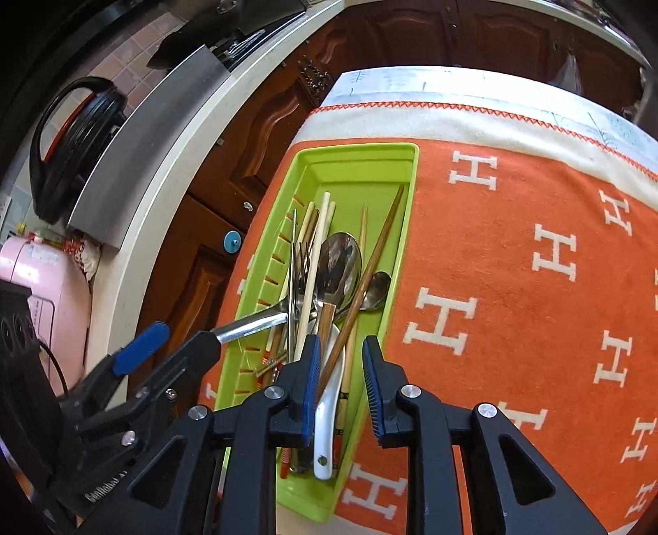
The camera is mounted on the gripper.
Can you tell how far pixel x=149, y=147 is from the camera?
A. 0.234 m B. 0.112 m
A

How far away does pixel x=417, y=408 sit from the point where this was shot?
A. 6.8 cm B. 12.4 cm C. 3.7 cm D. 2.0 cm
A

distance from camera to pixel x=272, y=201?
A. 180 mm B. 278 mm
B

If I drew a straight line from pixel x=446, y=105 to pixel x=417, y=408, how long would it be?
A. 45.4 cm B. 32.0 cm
B

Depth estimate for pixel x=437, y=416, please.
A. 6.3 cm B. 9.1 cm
A

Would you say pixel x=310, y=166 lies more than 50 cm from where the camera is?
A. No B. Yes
A

